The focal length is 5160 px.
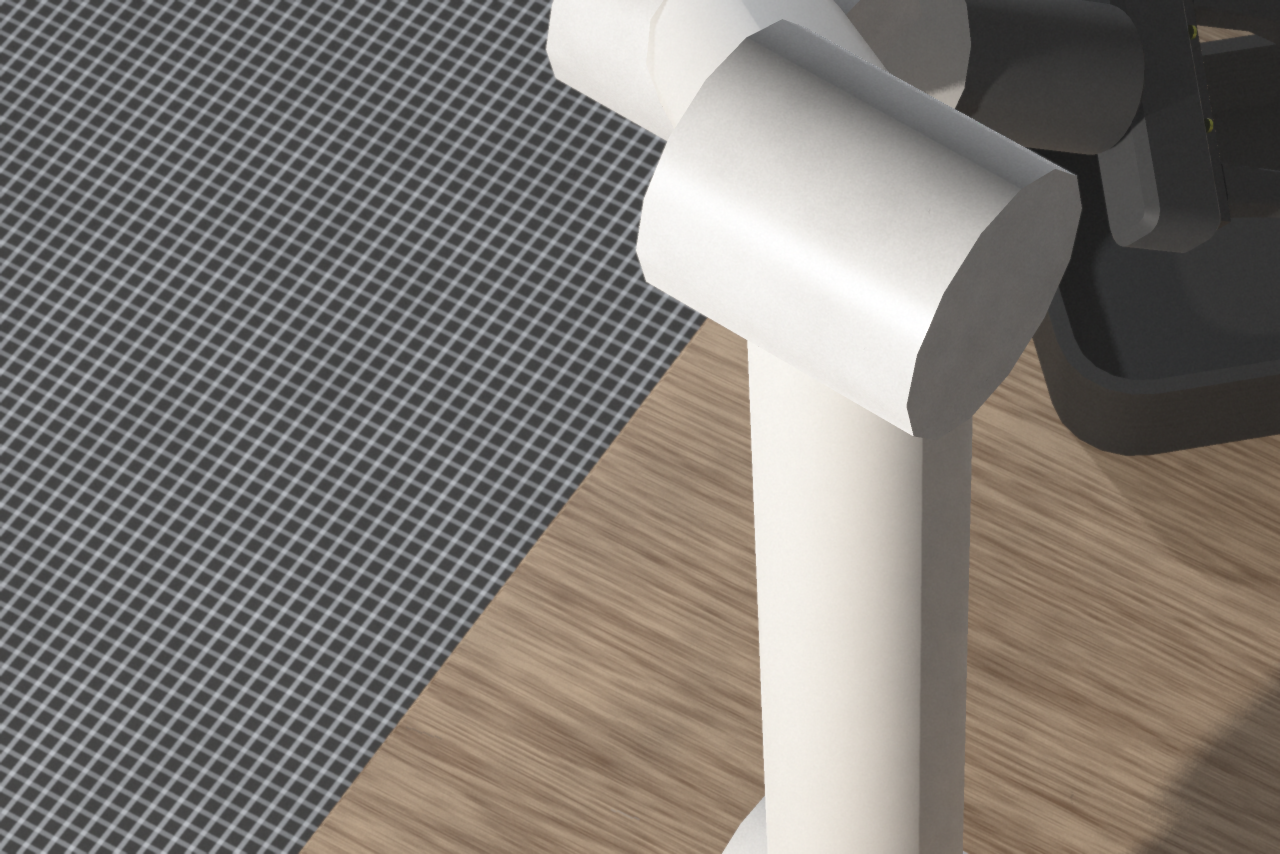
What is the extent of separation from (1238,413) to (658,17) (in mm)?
479

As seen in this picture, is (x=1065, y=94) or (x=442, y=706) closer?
(x=1065, y=94)

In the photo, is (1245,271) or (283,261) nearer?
(1245,271)

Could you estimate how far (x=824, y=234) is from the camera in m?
1.341

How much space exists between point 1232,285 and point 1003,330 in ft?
2.276

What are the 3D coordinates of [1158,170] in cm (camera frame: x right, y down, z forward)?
(17.1, -8.4, 169.8)

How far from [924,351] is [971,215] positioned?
0.122ft

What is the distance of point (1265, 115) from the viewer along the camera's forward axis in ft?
6.926

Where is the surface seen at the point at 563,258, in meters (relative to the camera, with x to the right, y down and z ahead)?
(-0.048, -0.107, 3.265)

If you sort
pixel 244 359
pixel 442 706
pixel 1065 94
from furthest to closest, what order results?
pixel 244 359 > pixel 442 706 > pixel 1065 94

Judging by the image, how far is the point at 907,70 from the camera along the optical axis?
1637 mm

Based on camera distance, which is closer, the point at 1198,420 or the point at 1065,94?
the point at 1065,94

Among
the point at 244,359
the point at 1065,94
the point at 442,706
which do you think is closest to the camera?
the point at 1065,94

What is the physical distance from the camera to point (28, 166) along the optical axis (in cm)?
331.6

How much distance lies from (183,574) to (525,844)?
4.061ft

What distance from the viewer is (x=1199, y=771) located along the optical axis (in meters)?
1.923

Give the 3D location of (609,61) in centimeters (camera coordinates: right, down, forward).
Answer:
(-1.0, -11.5, 161.9)

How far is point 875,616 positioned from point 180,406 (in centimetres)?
175.5

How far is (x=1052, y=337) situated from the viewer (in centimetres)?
200.4

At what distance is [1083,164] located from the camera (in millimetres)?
2097

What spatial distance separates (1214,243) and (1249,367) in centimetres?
9.8

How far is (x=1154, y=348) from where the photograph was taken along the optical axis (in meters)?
2.039

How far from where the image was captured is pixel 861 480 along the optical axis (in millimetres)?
1423
